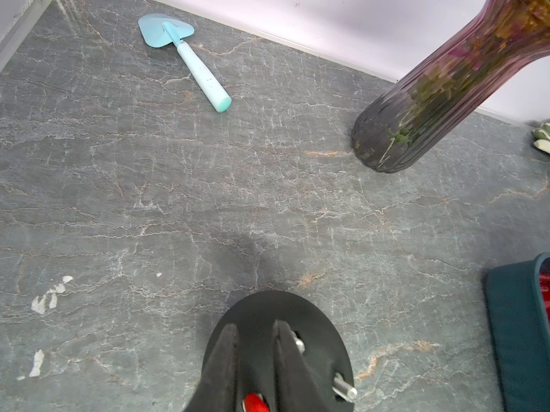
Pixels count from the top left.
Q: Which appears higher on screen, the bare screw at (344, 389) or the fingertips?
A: the fingertips
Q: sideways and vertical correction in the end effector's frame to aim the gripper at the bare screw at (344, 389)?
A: right: 0.056 m, down: 0.070 m
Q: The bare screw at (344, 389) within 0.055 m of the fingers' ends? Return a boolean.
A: false
